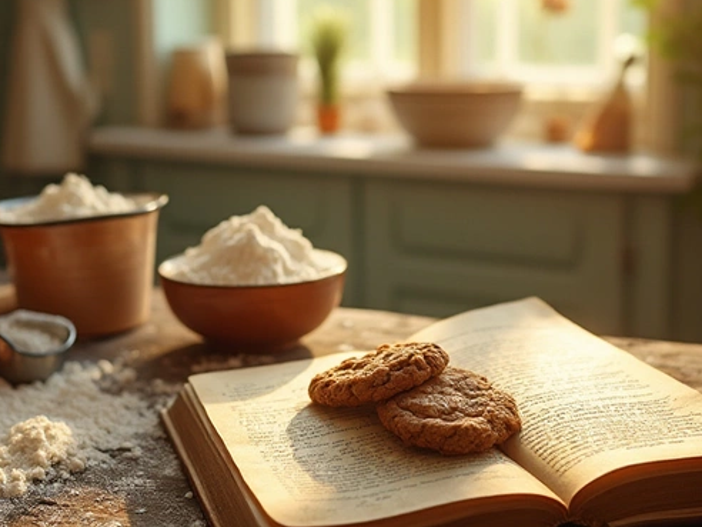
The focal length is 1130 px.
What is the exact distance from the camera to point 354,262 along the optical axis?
262 centimetres

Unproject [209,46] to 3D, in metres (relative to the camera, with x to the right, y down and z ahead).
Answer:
(-0.38, -0.58, 3.03)

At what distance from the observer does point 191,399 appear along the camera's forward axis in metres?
1.06

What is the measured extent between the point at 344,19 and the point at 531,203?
2.63 ft

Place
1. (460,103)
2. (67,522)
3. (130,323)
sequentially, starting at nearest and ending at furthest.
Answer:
(67,522), (130,323), (460,103)

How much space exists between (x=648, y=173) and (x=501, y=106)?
42 centimetres

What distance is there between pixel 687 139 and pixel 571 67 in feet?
1.51

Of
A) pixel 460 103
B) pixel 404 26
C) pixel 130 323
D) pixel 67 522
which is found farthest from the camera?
pixel 404 26

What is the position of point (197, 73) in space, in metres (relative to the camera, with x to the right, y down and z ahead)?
(-0.40, -0.50, 2.99)

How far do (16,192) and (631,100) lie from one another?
70.0 inches

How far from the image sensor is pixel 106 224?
1.36 m

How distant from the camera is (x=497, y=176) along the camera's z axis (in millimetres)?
2353

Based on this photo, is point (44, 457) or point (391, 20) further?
point (391, 20)

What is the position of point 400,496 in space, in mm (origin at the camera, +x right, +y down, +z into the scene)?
(35, 166, 805)

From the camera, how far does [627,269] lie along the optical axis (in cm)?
232

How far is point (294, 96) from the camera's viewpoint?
287 cm

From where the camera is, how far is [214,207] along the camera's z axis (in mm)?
2815

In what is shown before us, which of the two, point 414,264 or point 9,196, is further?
point 9,196

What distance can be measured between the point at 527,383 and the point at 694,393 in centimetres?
15

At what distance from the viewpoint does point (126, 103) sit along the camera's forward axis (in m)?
3.13

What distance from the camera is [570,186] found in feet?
7.57

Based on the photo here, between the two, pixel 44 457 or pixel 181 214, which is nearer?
pixel 44 457

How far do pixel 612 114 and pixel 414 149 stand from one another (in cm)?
45
